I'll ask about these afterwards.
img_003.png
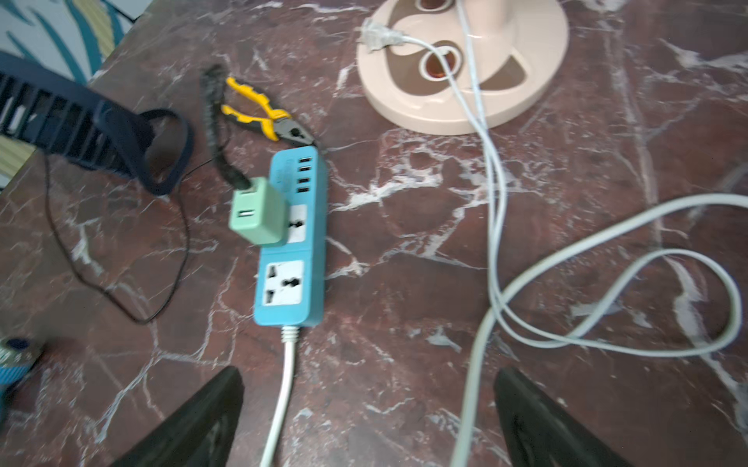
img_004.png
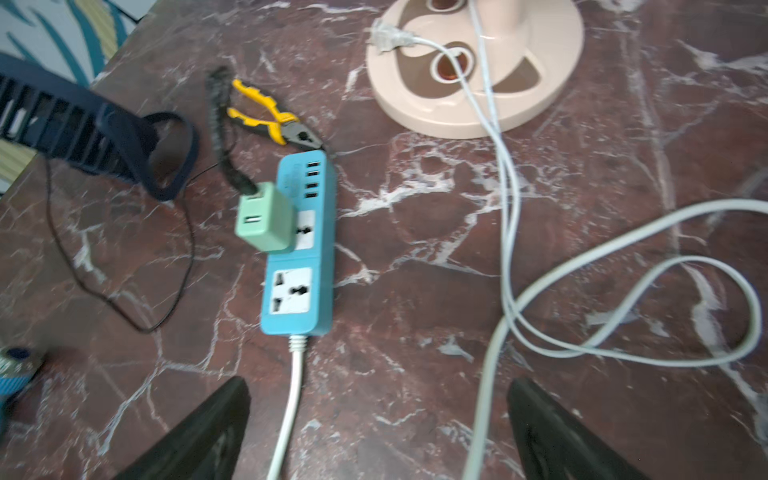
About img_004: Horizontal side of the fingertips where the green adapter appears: left
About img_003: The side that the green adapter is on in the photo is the left.
